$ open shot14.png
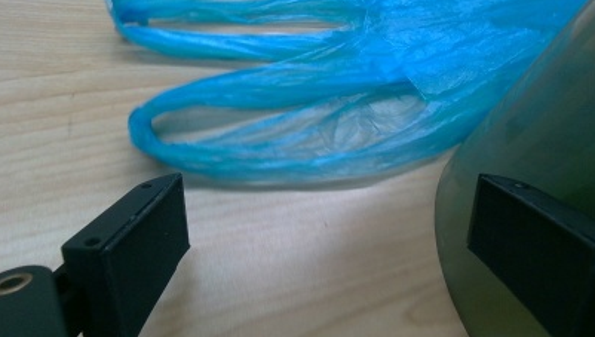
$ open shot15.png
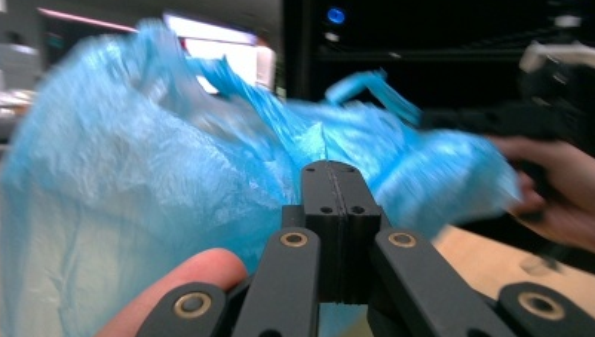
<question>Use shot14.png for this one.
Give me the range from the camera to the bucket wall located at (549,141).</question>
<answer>The bucket wall located at (549,141) sits about 84mm away.</answer>
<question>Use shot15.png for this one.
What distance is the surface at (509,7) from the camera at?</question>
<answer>1124mm or so.</answer>
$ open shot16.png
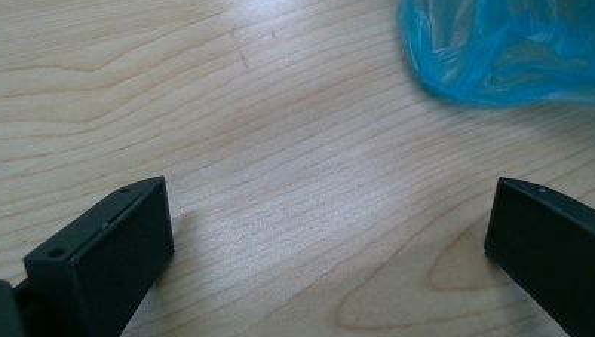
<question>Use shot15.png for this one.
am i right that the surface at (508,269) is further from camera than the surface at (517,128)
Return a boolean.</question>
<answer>True</answer>
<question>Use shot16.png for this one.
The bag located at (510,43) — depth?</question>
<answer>Looks like 123mm.</answer>
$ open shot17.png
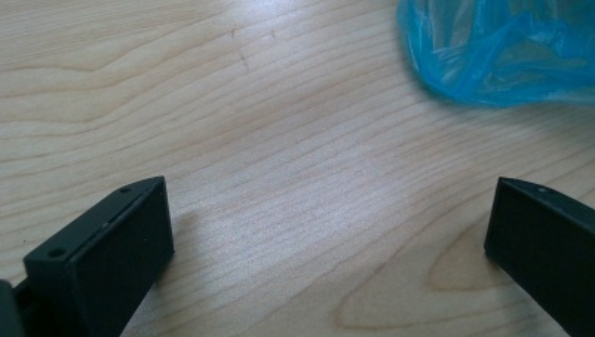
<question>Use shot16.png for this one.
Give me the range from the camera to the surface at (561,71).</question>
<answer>It's roughly 121mm from the lens.</answer>
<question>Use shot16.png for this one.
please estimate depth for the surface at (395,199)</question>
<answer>Depth: 102mm.</answer>
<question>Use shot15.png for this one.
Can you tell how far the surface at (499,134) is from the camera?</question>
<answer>Depth: 270mm.</answer>
